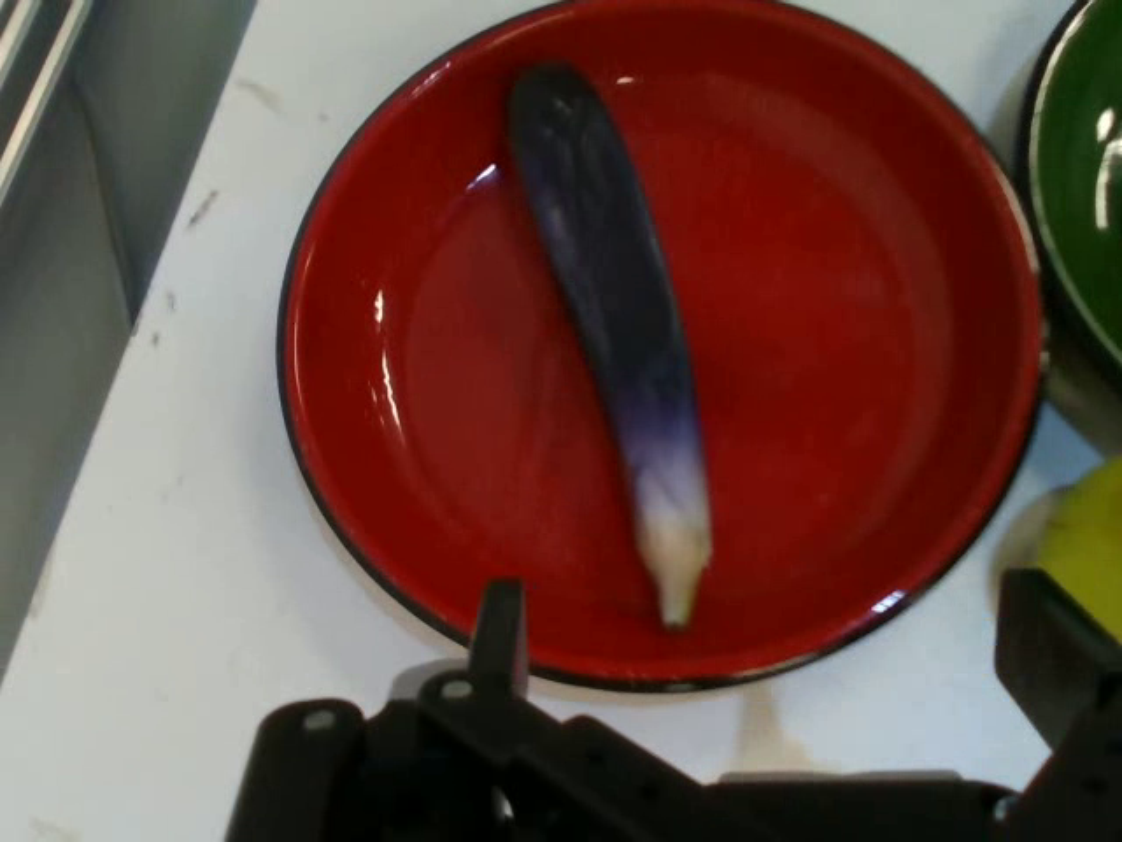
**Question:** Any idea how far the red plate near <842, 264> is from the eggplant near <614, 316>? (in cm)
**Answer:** about 9.0 centimeters

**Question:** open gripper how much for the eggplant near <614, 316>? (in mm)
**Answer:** about 32 millimeters

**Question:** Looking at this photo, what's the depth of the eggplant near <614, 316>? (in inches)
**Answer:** about 13.4 inches

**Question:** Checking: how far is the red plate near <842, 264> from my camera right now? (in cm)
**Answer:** about 37.2 centimeters

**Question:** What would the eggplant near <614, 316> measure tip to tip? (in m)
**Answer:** about 0.180 meters

